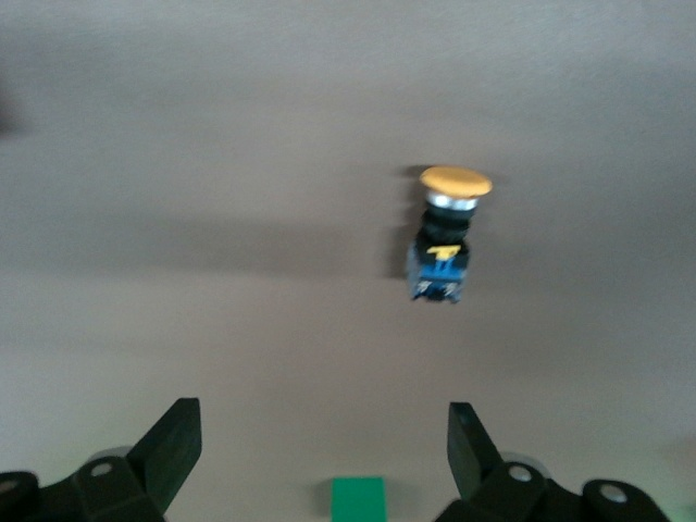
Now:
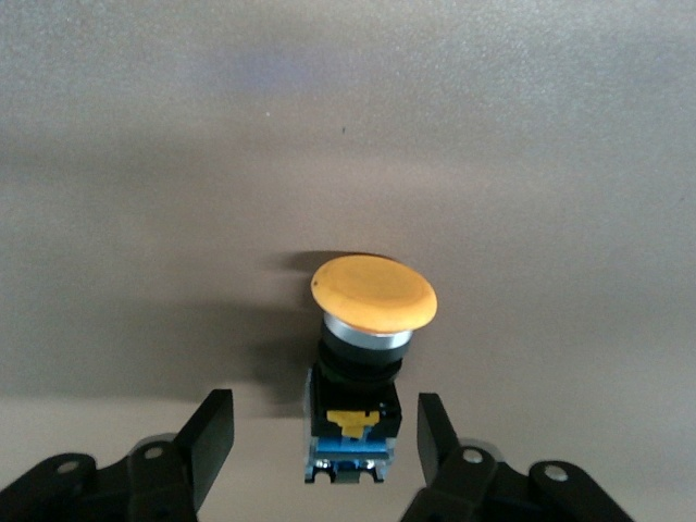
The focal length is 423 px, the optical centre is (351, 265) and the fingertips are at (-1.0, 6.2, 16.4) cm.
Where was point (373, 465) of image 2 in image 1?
[452, 291]
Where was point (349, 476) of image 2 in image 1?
[440, 296]
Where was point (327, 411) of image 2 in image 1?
[427, 249]
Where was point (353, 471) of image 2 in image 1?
[440, 294]
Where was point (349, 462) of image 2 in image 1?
[438, 287]
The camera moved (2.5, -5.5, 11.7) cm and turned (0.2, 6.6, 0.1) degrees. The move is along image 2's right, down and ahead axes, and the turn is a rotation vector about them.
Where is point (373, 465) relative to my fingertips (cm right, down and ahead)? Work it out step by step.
Match in image 1: (452, 291)
Lens distortion: small
Corrected for the turn = (452, 291) rotated by (-0.2, -6.6, -0.1) degrees = (402, 292)
Parallax in y = 292 - 465 = -173 px
Pixels from centre = 292 - 265 = 27 px
Depth = (focal length × move down - pixels from centre × move ahead) / parallax = (423 × (-5.5) - 27 × 11.7) / (-173) = (-2326.5 - 315.9) / (-173) = -2642.4 / (-173) = 15.3 cm
Right of the camera = (x - centre x) × depth / focal length = (373 - 351) × 15.3 / 423 = 0.8 cm
Down from the camera = (y - centre y) × depth / focal length = (465 - 265) × 15.3 / 423 = 7.2 cm
From the fingertips = (right, down, depth) - fingertips = (0.8, 7.2, 15.3) - (-1.0, 6.2, 16.4) = (1.8, 1.0, -1.1) cm
Between the fingers? maybe
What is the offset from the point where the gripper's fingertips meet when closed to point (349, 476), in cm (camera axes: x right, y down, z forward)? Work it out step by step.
Match in image 1: (440, 296)
Lens distortion: small
Corrected for the turn = (440, 296) rotated by (-0.2, -6.6, -0.1) degrees = (390, 297)
Parallax in y = 297 - 476 = -179 px
Pixels from centre = 297 - 265 = 32 px
Depth = (focal length × move down - pixels from centre × move ahead) / parallax = (423 × (-5.5) - 32 × 11.7) / (-179) = (-2326.5 - 374.4) / (-179) = -2700.9 / (-179) = 15.1 cm
Right of the camera = (x - centre x) × depth / focal length = (349 - 351) × 15.1 / 423 = -0.1 cm
Down from the camera = (y - centre y) × depth / focal length = (476 - 265) × 15.1 / 423 = 7.5 cm
From the fingertips = (right, down, depth) - fingertips = (-0.1, 7.5, 15.1) - (-1.0, 6.2, 16.4) = (0.9, 1.3, -1.3) cm
Between the fingers? maybe
